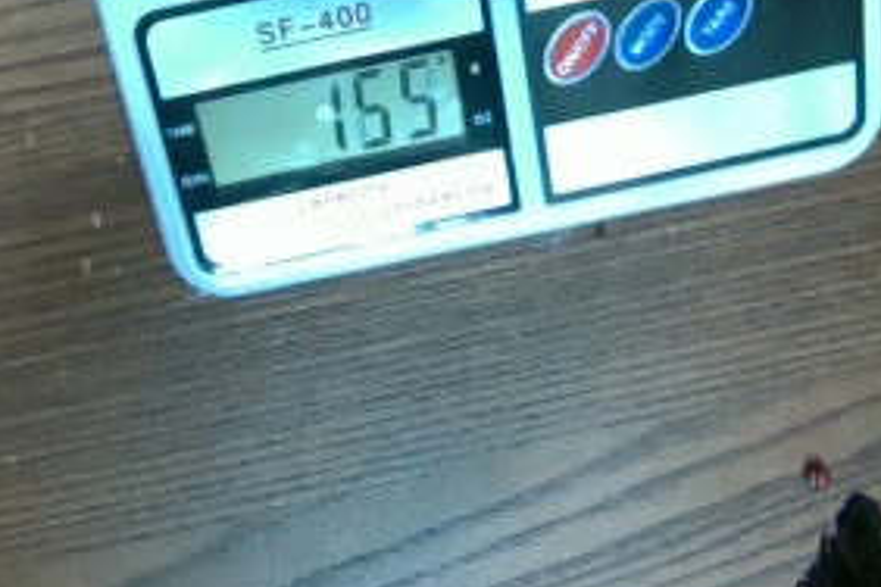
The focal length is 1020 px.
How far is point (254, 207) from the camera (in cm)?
21.0
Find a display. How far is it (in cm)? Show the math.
Location: (379, 107)
Endpoints: (205, 142), (456, 92)
Size in the image = √((456 − 205)² + (142 − 92)²) = 256 px
True size ≈ 5.2 cm
Depth = focal length × true size ÷ size in the image = 1020 × 5.2 ÷ 256 = 20.7 cm
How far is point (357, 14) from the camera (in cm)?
19.8
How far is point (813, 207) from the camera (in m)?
0.231
